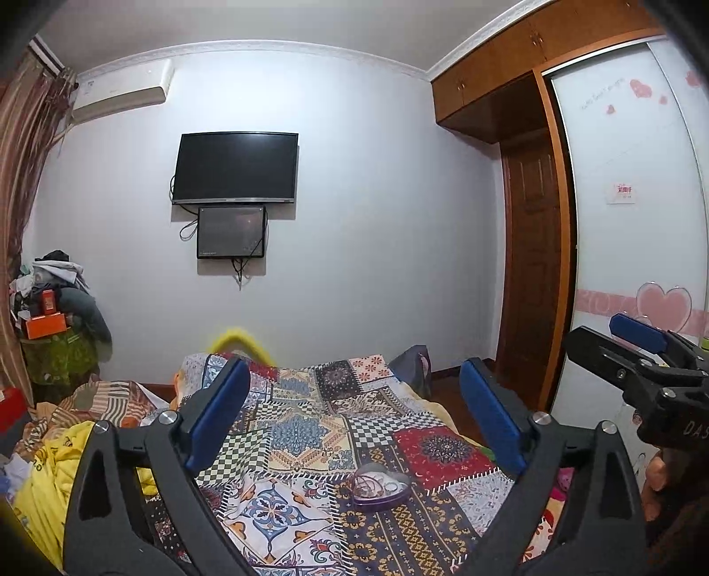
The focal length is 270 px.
Query: Let me check the distance from the surface at 387,403 to the patchwork bedspread at 310,426. Round it. Write numbers in words.
Result: Thirty-two centimetres
Query: how far is it the surface at 286,339 to the TV at 235,167
Round it. Write numbers in words.
Result: One hundred five centimetres
Query: Along the viewing direction, how far away is the purple heart-shaped jewelry box at 380,488? Round it. Write numbers in words.
Result: Thirty-five centimetres
